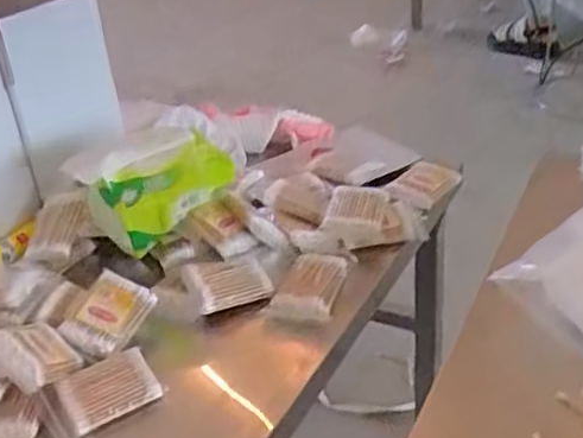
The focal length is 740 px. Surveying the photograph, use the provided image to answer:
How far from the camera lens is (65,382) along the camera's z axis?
23.27 inches

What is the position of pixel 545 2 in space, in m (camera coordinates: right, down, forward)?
(0.797, -0.678, 2.371)

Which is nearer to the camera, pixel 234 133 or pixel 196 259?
pixel 196 259

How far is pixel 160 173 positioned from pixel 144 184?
0.068 feet

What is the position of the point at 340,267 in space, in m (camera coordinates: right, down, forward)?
(0.046, 0.046, 0.705)

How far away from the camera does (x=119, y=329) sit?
643 mm

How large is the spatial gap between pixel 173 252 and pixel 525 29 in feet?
7.554

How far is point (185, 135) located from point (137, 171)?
2.88 inches

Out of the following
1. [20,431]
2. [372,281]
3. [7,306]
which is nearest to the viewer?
[20,431]

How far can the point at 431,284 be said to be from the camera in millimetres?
989

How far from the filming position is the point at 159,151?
0.734m

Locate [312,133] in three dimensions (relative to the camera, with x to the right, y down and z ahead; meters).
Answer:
(0.028, -0.114, 0.996)

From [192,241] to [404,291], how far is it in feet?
1.788

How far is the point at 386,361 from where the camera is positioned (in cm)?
134.1

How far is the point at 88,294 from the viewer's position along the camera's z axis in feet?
2.162

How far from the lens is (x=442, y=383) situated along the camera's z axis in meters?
0.709

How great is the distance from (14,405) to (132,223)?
208 mm

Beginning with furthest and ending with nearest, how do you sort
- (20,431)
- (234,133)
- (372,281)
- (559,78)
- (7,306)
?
(559,78), (234,133), (372,281), (7,306), (20,431)

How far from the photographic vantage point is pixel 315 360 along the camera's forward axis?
2.159ft

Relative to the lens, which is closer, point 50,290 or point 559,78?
point 50,290

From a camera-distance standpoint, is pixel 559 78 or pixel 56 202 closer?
pixel 56 202

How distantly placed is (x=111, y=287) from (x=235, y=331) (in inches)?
4.70

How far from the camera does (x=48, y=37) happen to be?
2.709ft
